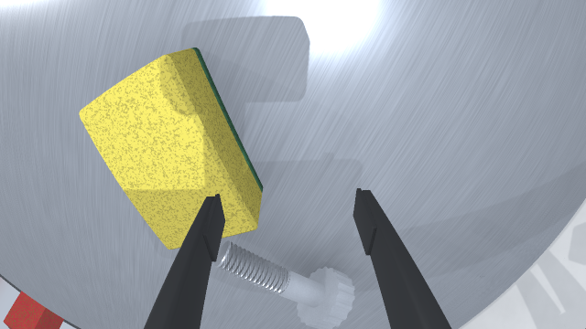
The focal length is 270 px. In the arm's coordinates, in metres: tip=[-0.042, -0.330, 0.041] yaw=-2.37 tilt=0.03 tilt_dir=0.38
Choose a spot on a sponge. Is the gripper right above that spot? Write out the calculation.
Sponge: pixel (175, 147)
Where the gripper would land: (288, 149)
Gap right in the image ~ -0.047 m
Gap up in the image ~ 0.022 m
Image right, in the arm's axes = (cos(yaw), sin(yaw)) = (cos(-2.37), sin(-2.37)) = (-0.717, -0.697)
Image up, in the arm's axes = (-sin(yaw), cos(yaw)) = (0.697, -0.717)
Move = gap right * image right + gap up * image up = -0.047 * (-0.717, -0.697) + 0.022 * (0.697, -0.717) = (0.049, 0.017) m
Target = tip + move = (-0.042, -0.330) + (0.049, 0.017) = (0.007, -0.313) m
Distance to move = sqrt(0.049**2 + 0.017**2) = 0.052 m
Lined up (within 0.02 m)? 0.052 >= 0.02, so no
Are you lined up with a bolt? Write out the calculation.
Bolt: pixel (293, 286)
Where the gripper would land: (288, 149)
Gap right in the image ~ 0.000 m
Gap up in the image ~ -0.085 m
Image right, in the arm's axes = (cos(yaw), sin(yaw)) = (cos(-2.37), sin(-2.37)) = (-0.717, -0.697)
Image up, in the arm's axes = (-sin(yaw), cos(yaw)) = (0.697, -0.717)
Move = gap right * image right + gap up * image up = 0.000 * (-0.717, -0.697) + (-0.085) * (0.697, -0.717) = (-0.059, 0.061) m
Target = tip + move = (-0.042, -0.330) + (-0.059, 0.061) = (-0.101, -0.269) m
Distance to move = sqrt((-0.059)**2 + 0.061**2) = 0.085 m
Lined up (within 0.02 m)? 0.085 >= 0.02, so no
